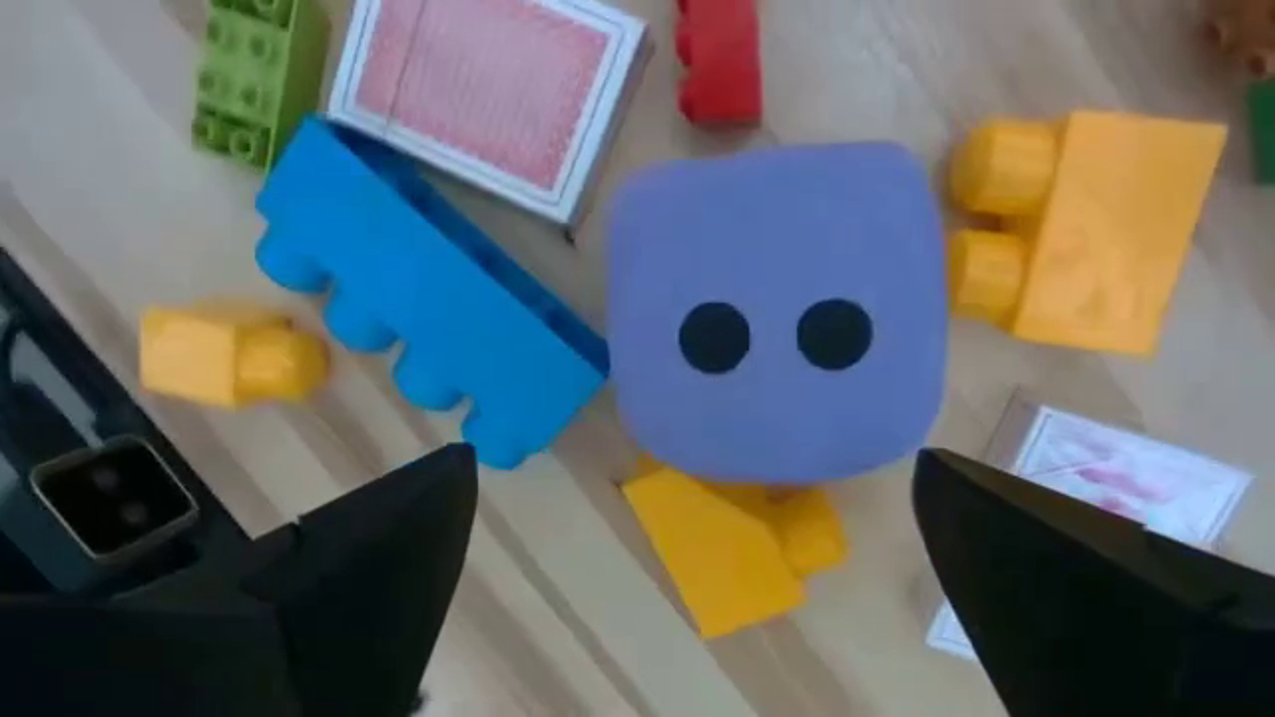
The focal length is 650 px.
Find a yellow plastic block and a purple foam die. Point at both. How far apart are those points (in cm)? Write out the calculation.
Yellow plastic block: pixel (1088, 220), depth ≈ 17.5 cm
Purple foam die: pixel (775, 341), depth ≈ 15.1 cm
Offset across the image ≈ 9.7 cm
Depth offset = 17.5 − 15.1 = 2.4 cm
Distance = √(offset across the image² + depth offset²) = √(9.7² + 2.4²) = 10.0 cm
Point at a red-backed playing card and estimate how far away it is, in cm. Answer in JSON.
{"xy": [489, 90], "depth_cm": 20.8}
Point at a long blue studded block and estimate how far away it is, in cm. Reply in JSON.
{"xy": [431, 327], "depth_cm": 21.7}
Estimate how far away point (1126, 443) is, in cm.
19.9
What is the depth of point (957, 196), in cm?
19.7
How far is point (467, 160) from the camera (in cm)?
21.4
